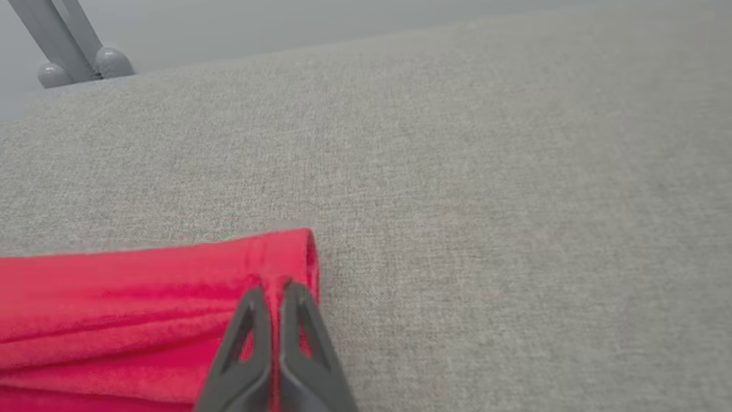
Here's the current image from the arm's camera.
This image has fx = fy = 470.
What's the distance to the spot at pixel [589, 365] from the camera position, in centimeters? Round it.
13 cm
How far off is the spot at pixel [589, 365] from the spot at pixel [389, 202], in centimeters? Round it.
8 cm
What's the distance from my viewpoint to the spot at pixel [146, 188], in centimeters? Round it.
19 cm
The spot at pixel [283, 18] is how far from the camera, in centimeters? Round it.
51 cm
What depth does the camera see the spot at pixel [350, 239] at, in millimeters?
164 mm
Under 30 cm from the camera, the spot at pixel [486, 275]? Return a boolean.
true
